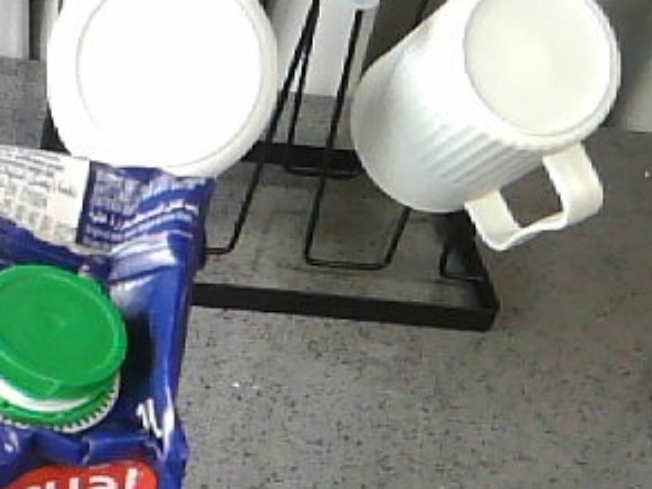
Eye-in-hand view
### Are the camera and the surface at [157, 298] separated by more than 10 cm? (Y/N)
Y

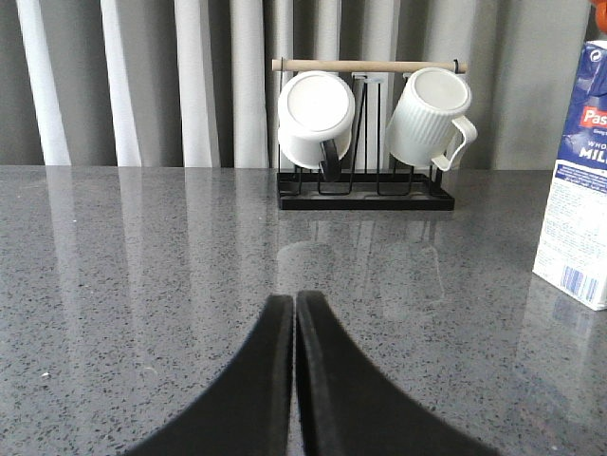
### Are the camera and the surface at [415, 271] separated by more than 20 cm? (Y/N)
Y

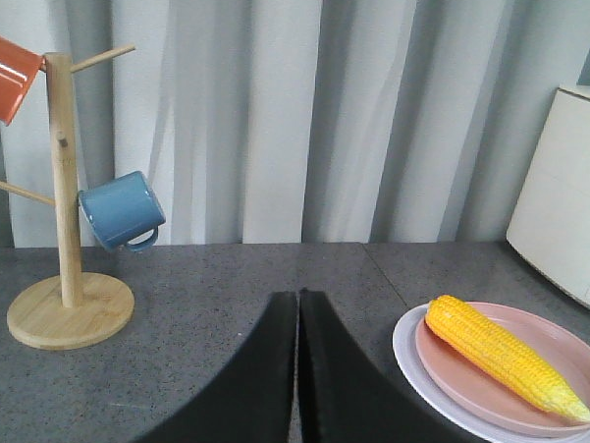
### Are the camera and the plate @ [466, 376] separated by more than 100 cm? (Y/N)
N

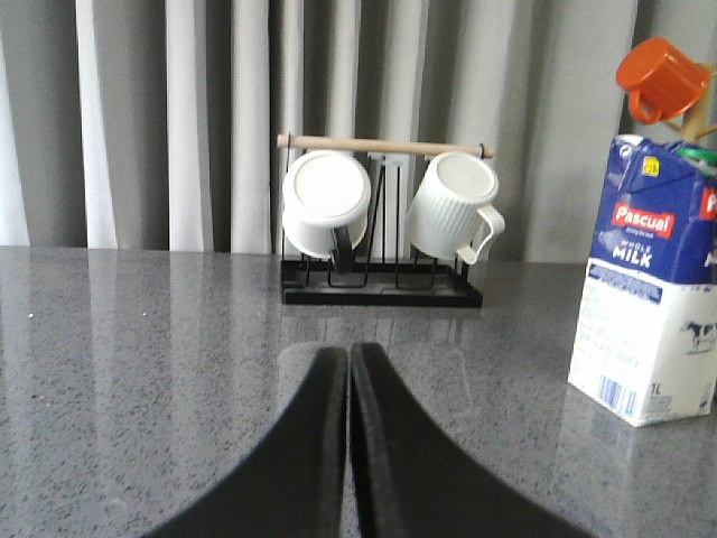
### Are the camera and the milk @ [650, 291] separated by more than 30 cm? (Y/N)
Y

